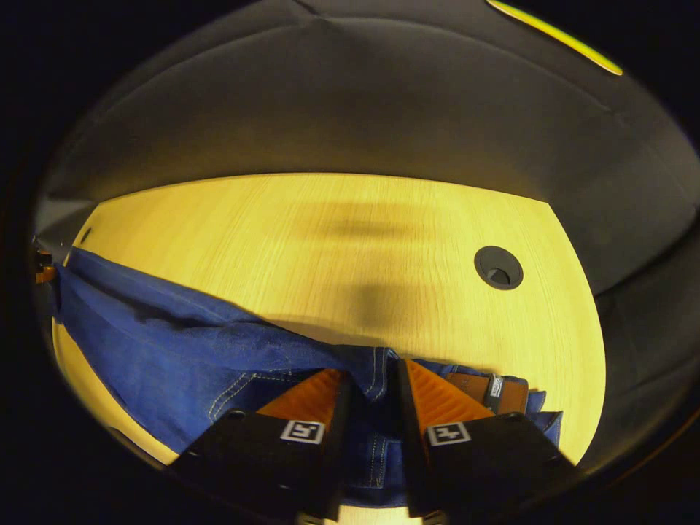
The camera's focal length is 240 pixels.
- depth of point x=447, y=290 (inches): 7.5
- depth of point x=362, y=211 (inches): 9.6
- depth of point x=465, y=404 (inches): 2.9
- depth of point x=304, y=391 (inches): 3.6
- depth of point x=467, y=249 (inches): 8.4
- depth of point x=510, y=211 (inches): 9.7
